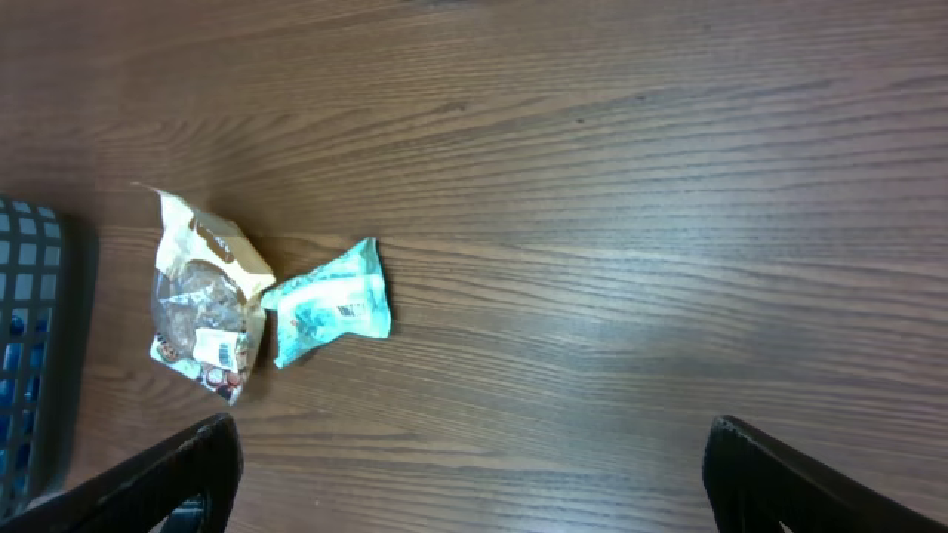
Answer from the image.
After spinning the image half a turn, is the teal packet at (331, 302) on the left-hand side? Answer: no
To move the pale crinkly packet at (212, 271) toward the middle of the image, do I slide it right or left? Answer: right
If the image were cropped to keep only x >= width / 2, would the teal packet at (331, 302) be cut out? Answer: yes
